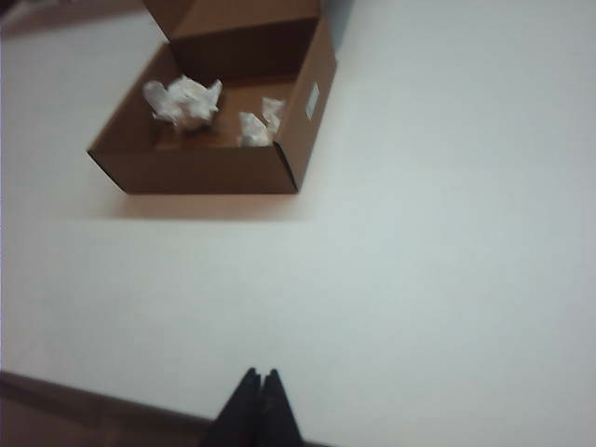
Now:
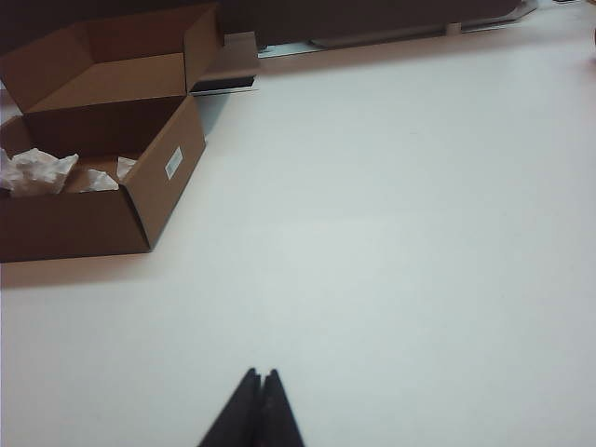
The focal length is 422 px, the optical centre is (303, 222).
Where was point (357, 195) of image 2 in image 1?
[501, 138]
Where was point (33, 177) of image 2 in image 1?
[191, 114]
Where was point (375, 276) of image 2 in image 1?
[514, 240]
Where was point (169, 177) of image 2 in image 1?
[310, 117]
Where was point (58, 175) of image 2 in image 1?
[210, 111]
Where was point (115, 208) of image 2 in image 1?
[270, 162]
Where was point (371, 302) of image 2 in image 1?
[507, 268]
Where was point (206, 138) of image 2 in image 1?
[337, 55]
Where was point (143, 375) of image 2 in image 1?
[305, 312]
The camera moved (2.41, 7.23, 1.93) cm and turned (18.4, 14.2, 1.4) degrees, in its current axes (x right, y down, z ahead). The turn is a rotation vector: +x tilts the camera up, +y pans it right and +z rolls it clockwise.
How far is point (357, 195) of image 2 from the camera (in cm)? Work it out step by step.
In image 1: (501, 138)
Lens distortion: small
Corrected for the turn = (501, 138) rotated by (-18.4, -14.2, -1.4) degrees = (382, 274)
Parallax in y = 274 - 195 = 79 px
Pixels from centre = 274 - 222 = 52 px
Depth = (focal length * move down - pixels from centre * move ahead) / parallax = (422 * 7.23 - 52 * 1.93) / 79 = (3051.06 - 100.36) / 79 = 2950.7 / 79 = 37.4 cm
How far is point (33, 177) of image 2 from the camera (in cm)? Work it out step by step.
In image 1: (191, 114)
Lens distortion: small
Corrected for the turn = (191, 114) rotated by (-18.4, -14.2, -1.4) degrees = (72, 253)
Parallax in y = 253 - 177 = 76 px
Pixels from centre = 253 - 222 = 31 px
Depth = (focal length * move down - pixels from centre * move ahead) / parallax = (422 * 7.23 - 31 * 1.93) / 76 = (3051.06 - 59.83) / 76 = 2991.23 / 76 = 39.4 cm
